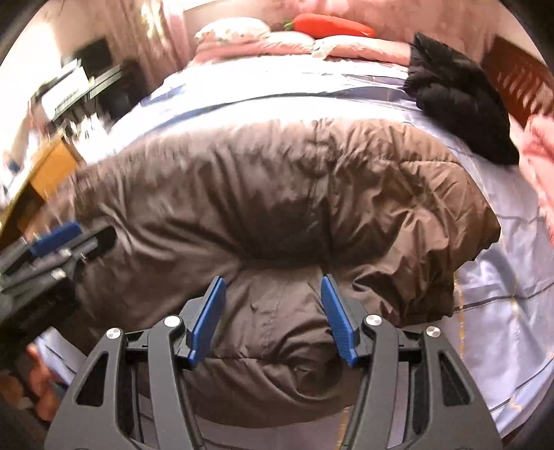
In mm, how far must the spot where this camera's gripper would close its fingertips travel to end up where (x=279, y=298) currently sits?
14

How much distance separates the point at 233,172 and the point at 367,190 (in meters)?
0.103

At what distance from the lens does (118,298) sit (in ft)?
0.369

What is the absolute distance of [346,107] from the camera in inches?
16.52

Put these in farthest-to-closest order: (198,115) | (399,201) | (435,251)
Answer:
(198,115), (399,201), (435,251)

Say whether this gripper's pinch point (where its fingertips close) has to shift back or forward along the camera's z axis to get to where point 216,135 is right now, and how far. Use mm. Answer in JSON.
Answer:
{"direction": "forward", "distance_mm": 47}

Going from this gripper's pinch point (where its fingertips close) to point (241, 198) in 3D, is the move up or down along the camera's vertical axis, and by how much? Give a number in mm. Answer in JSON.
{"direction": "up", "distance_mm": 56}

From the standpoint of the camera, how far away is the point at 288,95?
46.6 cm

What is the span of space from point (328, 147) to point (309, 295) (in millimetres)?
119

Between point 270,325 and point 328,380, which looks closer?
point 328,380

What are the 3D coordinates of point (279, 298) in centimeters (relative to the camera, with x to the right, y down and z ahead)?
(0.4, 4.8, 13.7)

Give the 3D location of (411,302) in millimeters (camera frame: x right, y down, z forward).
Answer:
(101, 56, 126)

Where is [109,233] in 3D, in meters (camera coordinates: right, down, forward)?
(-0.121, 0.005, 0.122)

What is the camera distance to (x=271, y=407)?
92mm

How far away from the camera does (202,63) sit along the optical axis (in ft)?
2.787

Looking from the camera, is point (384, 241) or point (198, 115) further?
point (198, 115)

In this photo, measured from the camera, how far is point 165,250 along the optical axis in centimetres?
13.1

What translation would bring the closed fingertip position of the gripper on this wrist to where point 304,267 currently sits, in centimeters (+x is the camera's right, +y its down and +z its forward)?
(2.0, -0.7, 2.1)

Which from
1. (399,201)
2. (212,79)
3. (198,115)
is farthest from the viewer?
(212,79)

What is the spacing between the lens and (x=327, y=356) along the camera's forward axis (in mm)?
101

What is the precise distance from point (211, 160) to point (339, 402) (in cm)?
19.1

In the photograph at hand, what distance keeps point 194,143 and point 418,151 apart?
0.208 meters

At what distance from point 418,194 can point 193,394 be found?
0.223 meters

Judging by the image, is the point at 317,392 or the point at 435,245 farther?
the point at 435,245

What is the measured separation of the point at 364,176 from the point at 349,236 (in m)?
0.050

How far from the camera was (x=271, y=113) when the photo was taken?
41.9cm

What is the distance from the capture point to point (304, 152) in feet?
0.539
